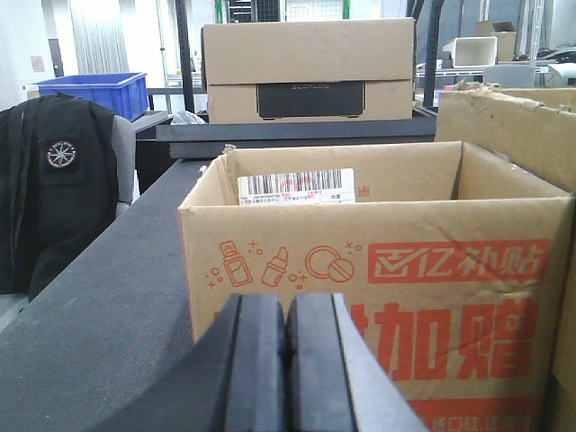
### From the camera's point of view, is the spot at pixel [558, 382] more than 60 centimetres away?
No

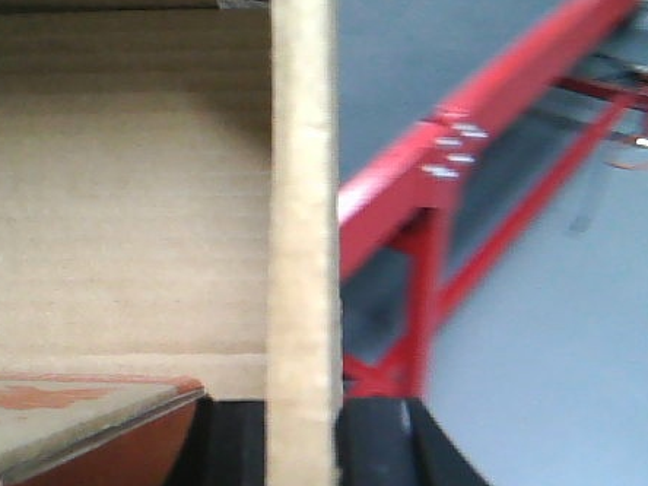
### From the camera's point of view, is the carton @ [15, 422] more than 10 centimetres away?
Yes

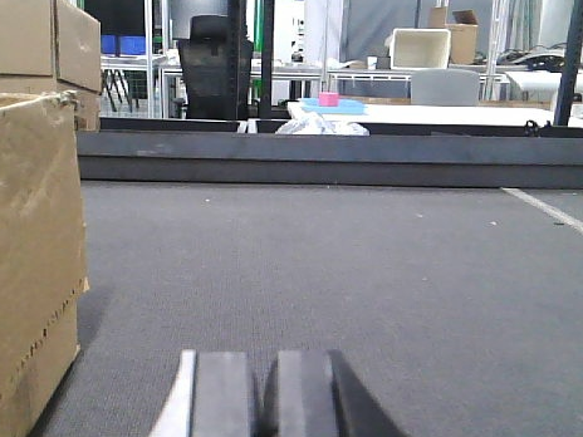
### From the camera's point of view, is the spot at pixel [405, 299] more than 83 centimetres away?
No

